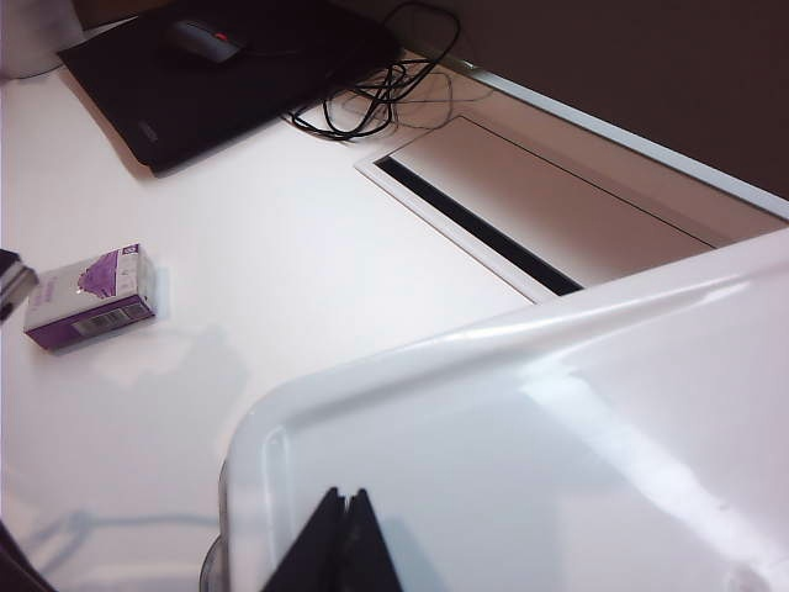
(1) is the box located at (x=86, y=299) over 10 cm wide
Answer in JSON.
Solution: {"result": false}
